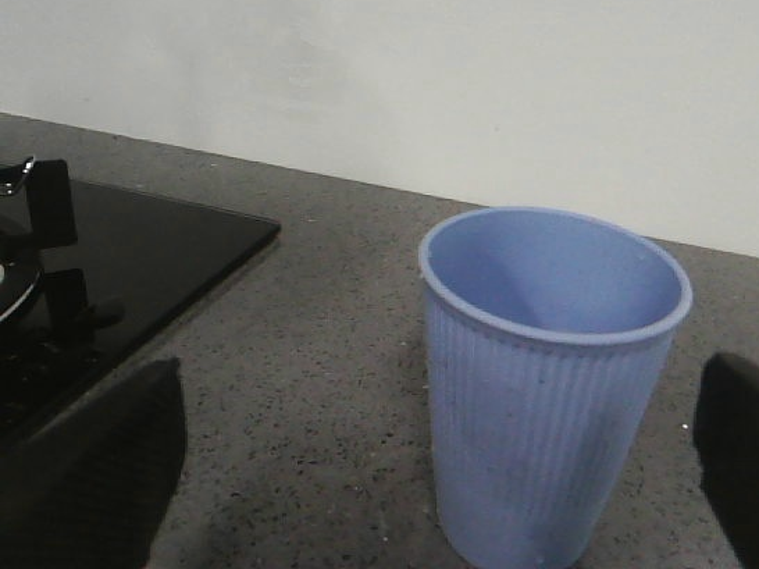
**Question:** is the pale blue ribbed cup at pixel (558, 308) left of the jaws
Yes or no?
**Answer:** no

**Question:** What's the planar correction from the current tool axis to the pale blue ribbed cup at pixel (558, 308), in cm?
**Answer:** Right by 4.0 centimetres / down by 4.4 centimetres.

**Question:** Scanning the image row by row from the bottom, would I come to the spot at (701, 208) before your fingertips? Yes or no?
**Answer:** No.

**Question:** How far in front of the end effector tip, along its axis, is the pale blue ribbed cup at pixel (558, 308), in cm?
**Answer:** About 11.8 centimetres.

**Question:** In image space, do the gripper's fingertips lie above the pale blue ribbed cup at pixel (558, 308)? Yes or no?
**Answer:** No.

